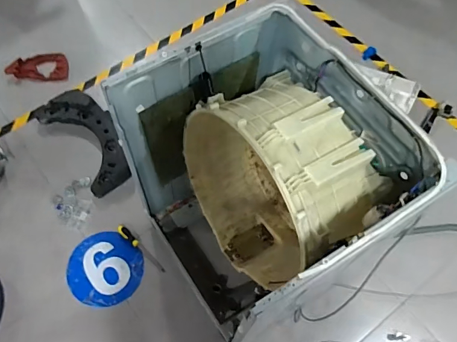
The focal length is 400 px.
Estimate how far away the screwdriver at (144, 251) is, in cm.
151.6
